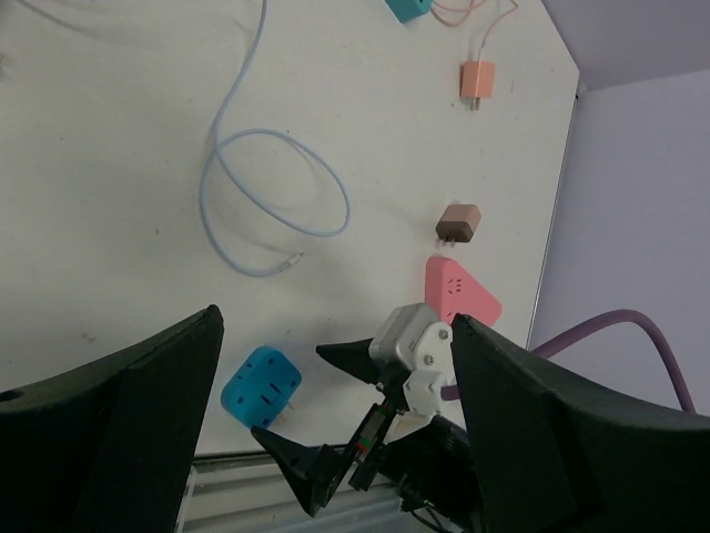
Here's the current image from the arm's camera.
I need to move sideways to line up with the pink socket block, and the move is 4.9 inches to the right.
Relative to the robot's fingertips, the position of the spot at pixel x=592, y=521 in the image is lower.
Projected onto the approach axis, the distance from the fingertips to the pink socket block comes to 9.4 inches.
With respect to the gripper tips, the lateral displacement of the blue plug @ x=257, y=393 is 3.0 inches to the left.
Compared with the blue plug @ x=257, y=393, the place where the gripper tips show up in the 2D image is higher.
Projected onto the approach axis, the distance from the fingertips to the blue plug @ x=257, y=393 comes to 2.8 inches.
